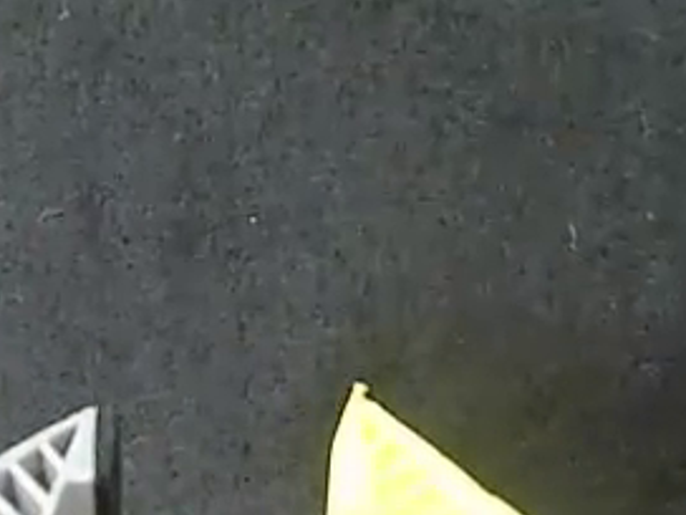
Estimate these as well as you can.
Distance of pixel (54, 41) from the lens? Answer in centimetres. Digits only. 18.3
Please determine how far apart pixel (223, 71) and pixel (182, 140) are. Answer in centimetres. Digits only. 1.2
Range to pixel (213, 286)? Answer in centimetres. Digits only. 17.0
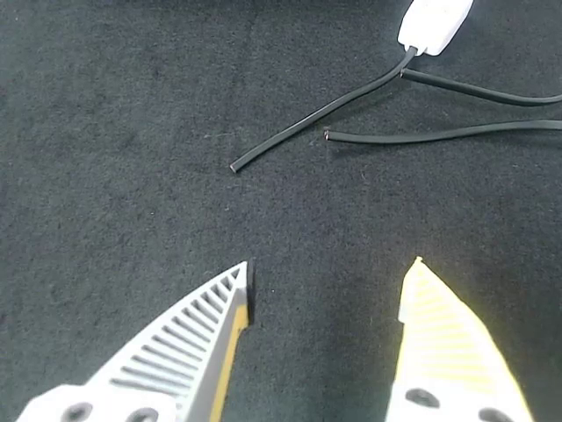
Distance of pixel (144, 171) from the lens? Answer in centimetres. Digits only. 21.4
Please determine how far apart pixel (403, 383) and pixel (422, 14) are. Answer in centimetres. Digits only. 22.2
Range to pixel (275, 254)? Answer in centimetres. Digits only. 19.1
